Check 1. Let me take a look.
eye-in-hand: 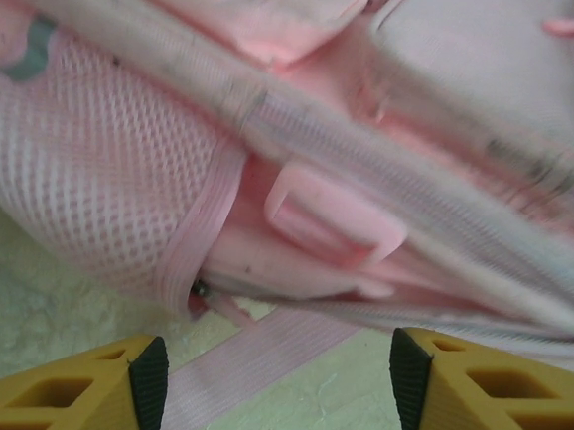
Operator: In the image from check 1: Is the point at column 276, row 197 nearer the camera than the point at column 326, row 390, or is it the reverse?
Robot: The point at column 276, row 197
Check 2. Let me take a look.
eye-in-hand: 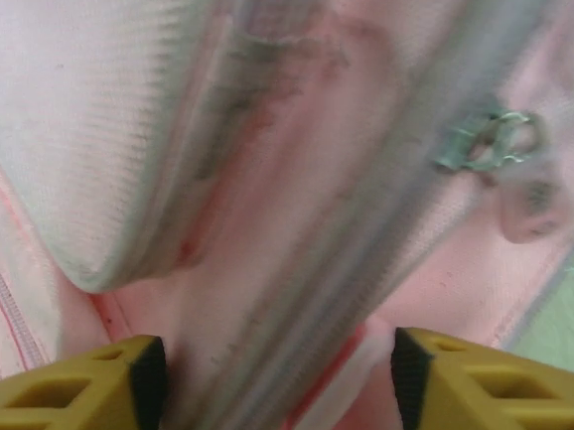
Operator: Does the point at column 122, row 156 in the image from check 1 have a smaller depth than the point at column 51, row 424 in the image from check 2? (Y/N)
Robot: N
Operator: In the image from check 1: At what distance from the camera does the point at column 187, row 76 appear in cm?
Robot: Approximately 10.1 centimetres
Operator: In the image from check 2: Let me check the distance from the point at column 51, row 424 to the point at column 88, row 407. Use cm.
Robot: Approximately 0.5 centimetres
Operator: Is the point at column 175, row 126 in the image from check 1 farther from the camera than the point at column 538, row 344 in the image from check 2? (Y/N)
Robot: N
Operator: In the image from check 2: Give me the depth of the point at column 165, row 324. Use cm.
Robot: Approximately 10.1 centimetres
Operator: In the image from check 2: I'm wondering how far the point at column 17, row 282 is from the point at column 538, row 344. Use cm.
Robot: Approximately 18.1 centimetres
